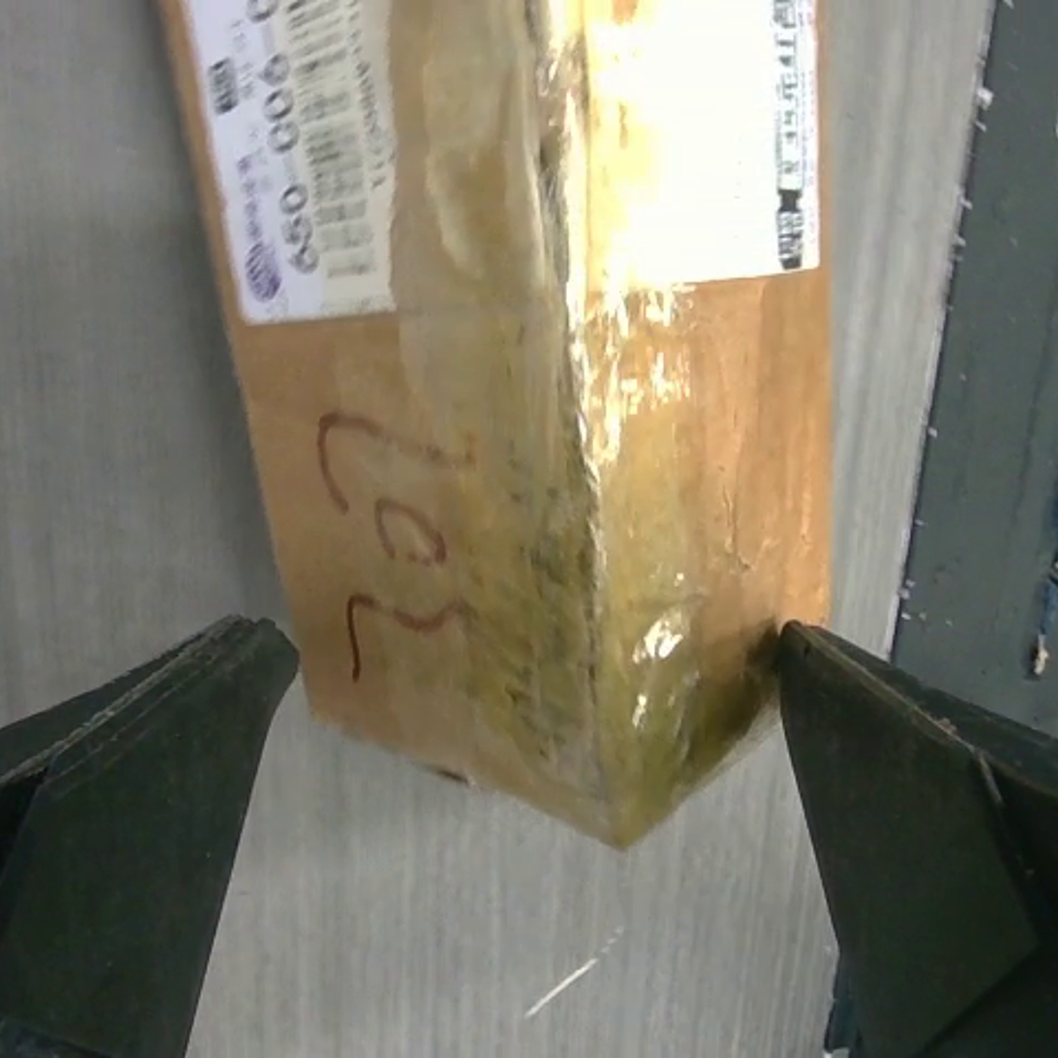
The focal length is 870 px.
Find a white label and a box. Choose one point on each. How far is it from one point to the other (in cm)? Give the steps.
White label: at (292, 71), depth ≈ 12.0 cm
Box: at (519, 232), depth ≈ 10.4 cm
Offset across the image ≈ 4.3 cm
Depth offset = 12.0 − 10.4 = 1.6 cm
Distance = √(offset across the image² + depth offset²) = √(4.3² + 1.6²) = 4.6 cm
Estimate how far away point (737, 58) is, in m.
0.12
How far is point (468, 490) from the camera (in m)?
0.12
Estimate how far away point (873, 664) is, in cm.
11.9
